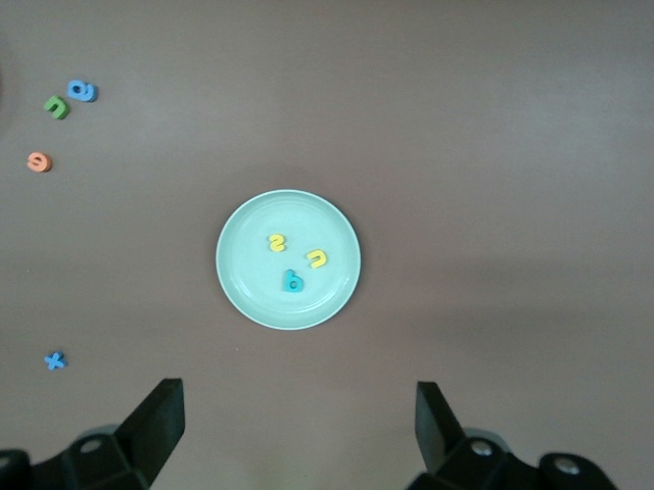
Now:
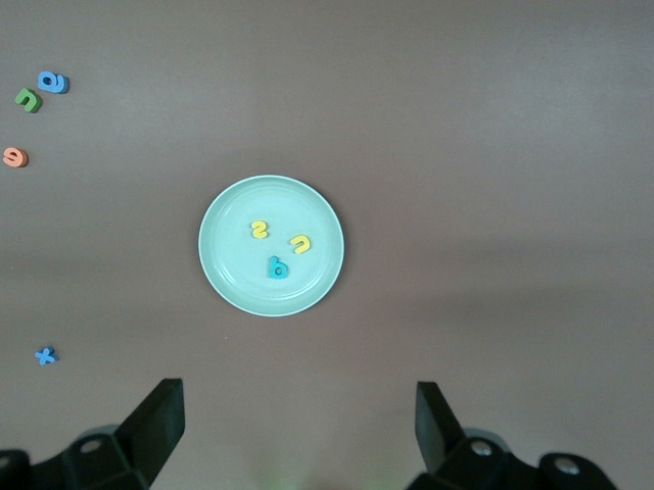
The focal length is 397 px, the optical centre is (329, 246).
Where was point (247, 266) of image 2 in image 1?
[263, 279]
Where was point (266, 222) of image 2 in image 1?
[284, 235]
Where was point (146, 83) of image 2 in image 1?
[173, 95]
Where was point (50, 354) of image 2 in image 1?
[59, 359]
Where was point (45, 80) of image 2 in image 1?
[75, 88]
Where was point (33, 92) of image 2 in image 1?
[62, 99]
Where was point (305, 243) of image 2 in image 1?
[321, 258]
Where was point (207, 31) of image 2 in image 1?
[236, 47]
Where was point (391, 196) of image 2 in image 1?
[408, 215]
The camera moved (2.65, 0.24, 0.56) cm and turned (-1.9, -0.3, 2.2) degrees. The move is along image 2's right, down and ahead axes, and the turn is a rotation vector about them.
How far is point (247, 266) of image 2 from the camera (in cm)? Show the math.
Match in image 1: (263, 279)
Lens distortion: small
Corrected for the turn = (263, 279) rotated by (1.9, 0.3, -2.2) degrees = (266, 268)
Parallax in x = 266 − 247 = 19 px
Pixels from centre = 266 − 329 = -63 px
Depth = (focal length × move right − pixels from centre × move ahead) / parallax = (397 × 2.65 − (-63) × 0.56) / 19 = (1052.05 − (-35.28)) / 19 = 1087.33 / 19 = 57.2 cm
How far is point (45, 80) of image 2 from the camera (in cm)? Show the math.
Match in image 1: (75, 88)
Lens distortion: small
Corrected for the turn = (75, 88) rotated by (1.9, 0.3, -2.2) degrees = (68, 83)
Parallax in x = 68 − 45 = 23 px
Pixels from centre = 68 − 329 = -261 px
Depth = (focal length × move right − pixels from centre × move ahead) / parallax = (397 × 2.65 − (-261) × 0.56) / 23 = (1052.05 − (-146.16)) / 23 = 1198.21 / 23 = 52.1 cm
